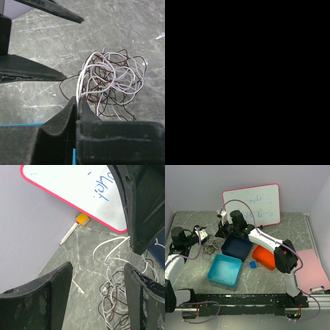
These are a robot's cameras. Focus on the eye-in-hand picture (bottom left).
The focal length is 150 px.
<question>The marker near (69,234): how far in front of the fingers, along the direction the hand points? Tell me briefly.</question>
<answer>12.2 inches forward.</answer>
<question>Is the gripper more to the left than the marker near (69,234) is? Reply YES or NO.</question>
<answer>NO</answer>
